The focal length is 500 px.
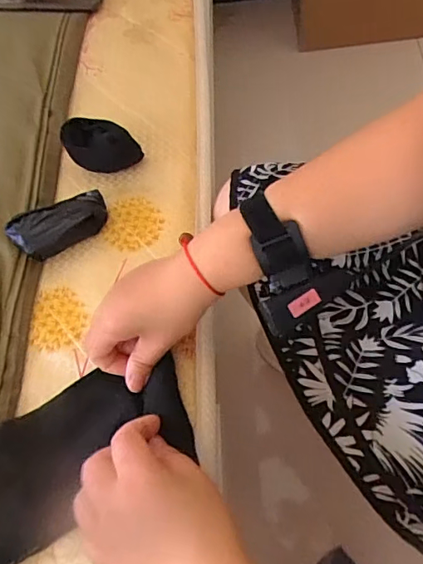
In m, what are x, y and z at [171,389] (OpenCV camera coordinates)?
(-0.034, 0.092, 0.436)

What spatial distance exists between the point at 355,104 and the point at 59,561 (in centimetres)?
110.5

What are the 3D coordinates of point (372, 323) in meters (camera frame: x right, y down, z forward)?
(0.148, 0.038, 0.463)

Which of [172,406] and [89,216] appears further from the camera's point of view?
[89,216]

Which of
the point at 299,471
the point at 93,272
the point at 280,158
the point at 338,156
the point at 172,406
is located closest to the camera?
the point at 338,156

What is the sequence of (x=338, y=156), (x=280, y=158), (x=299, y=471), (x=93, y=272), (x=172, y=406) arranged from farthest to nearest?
(x=280, y=158)
(x=299, y=471)
(x=93, y=272)
(x=172, y=406)
(x=338, y=156)

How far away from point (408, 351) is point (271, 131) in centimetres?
88.7

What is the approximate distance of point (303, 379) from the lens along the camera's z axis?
1.691 feet

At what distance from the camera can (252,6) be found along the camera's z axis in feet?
3.741

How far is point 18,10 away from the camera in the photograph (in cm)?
62.3

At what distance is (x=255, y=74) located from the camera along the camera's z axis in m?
1.120

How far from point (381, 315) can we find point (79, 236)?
29.6 centimetres

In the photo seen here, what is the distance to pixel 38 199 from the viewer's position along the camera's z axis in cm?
51.2

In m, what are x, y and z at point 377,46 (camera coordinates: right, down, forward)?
(0.365, -0.517, 1.068)

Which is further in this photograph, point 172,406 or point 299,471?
point 299,471

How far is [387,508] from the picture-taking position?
1.498 ft

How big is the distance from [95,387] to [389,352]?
26.0cm

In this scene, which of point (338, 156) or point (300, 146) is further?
point (300, 146)

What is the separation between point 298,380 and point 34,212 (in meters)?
0.317

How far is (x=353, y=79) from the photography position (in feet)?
3.697

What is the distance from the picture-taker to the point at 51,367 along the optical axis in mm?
439

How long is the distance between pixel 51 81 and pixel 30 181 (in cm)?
13.2

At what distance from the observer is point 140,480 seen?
1.083 ft
